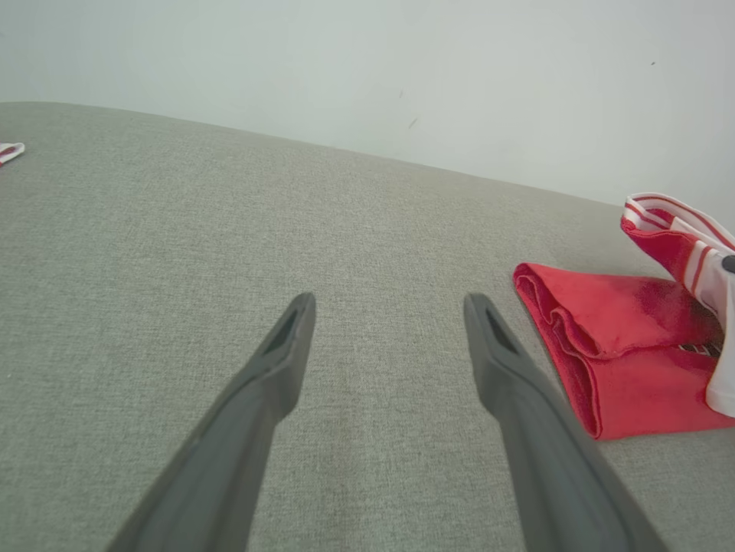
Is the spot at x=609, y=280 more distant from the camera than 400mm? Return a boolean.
False

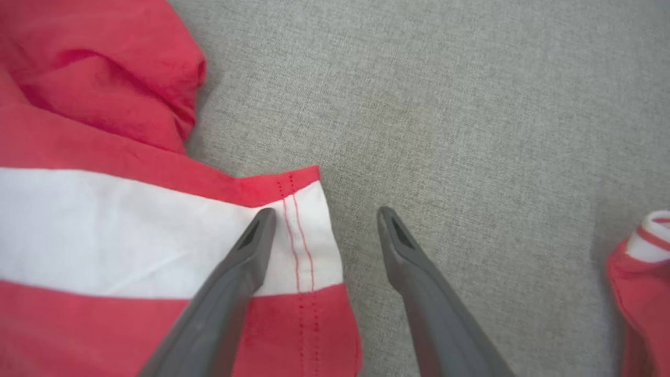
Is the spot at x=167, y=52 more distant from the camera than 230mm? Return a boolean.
False

